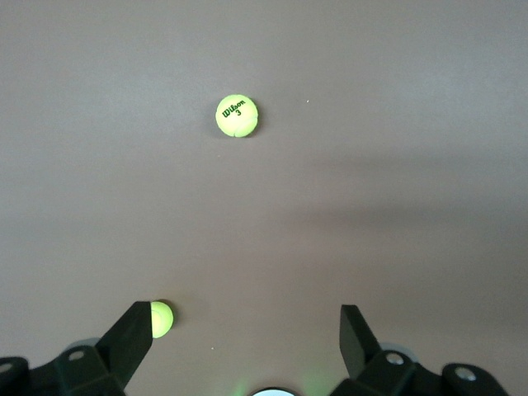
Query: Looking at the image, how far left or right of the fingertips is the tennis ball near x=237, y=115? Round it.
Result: 4 cm left
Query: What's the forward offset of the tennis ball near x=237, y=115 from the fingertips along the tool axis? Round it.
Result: 35 cm
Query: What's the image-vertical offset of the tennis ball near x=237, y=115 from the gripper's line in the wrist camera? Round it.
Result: 17 cm up
